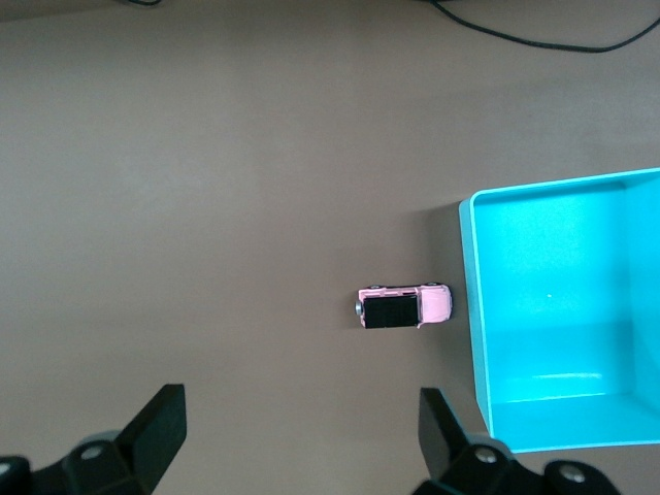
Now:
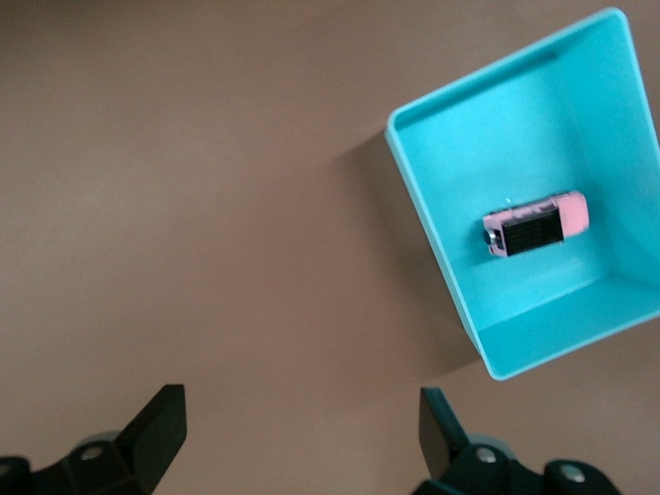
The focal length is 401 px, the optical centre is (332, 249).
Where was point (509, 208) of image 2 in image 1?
[549, 303]
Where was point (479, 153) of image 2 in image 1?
[535, 247]
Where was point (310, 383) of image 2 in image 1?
[323, 401]
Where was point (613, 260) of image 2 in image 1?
[632, 381]
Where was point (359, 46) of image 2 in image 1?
[460, 130]
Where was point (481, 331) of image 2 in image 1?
[494, 404]
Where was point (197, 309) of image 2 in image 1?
[249, 302]
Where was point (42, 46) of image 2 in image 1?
[210, 56]
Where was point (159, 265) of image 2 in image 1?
[232, 254]
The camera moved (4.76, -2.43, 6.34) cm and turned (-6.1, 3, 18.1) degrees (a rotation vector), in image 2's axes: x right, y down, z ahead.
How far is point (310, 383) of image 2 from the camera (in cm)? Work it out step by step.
Same point in image 1: (323, 401)
Lens distortion: small
Corrected for the turn = (323, 401) rotated by (6.1, -3, -18.1) degrees = (343, 353)
Shift in x = 343 - 310 = 33 px
Pixels from centre = 343 - 332 = 11 px
Depth = (focal length * move right - pixels from centre * move ahead) / shift = (401 * 4.76 - 11 * 6.34) / 33 = (1908.76 - 69.74) / 33 = 1839.02 / 33 = 55.7 cm
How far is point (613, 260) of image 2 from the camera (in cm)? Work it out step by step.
Same point in image 1: (632, 381)
Lens distortion: small
Corrected for the turn = (632, 381) rotated by (6.1, -3, -18.1) degrees = (614, 242)
Shift in y = 242 - 260 = -18 px
Pixels from centre = 242 - 249 = -7 px
Depth = (focal length * move down - pixels from centre * move ahead) / shift = (401 * (-2.43) - (-7) * 6.34) / (-18) = (-974.43 - (-44.38)) / (-18) = -930.05 / (-18) = 51.7 cm
